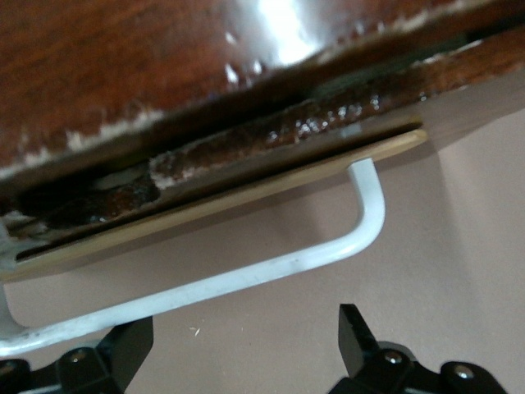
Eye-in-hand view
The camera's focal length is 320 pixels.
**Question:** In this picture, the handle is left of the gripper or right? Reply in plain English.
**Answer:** For alignment with the handle, the direction of travel is left.

